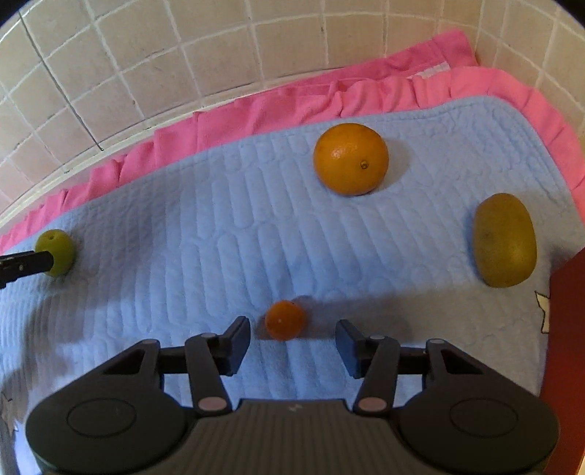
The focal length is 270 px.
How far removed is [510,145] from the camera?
19.2cm

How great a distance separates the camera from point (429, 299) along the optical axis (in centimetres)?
16.6

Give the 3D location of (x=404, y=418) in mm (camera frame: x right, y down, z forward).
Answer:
(24, 36, 50)

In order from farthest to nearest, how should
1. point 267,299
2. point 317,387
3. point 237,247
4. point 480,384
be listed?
point 237,247
point 267,299
point 317,387
point 480,384

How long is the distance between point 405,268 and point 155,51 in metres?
0.305

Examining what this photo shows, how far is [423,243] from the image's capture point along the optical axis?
18.4 centimetres

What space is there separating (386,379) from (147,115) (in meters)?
0.335

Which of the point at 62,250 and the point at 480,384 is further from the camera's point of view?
the point at 62,250

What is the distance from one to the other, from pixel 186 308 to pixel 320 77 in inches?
10.29

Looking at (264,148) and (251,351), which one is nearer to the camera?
(251,351)

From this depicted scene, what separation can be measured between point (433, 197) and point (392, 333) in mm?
117

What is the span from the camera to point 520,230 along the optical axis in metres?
0.134

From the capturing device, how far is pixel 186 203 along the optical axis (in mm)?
222

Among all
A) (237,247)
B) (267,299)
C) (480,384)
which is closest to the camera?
(480,384)

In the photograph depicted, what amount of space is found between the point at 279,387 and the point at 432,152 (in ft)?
0.775

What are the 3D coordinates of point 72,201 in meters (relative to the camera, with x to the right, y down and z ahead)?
(-0.269, -0.071, 0.241)

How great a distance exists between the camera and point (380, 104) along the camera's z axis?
242mm

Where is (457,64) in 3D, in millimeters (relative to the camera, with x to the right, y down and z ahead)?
(195, -235, 219)

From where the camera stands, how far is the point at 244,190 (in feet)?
0.725

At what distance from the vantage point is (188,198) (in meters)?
0.225

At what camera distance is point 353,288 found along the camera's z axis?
17.6 cm

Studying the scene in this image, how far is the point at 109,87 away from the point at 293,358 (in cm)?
32.0

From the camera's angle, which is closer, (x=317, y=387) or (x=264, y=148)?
(x=317, y=387)
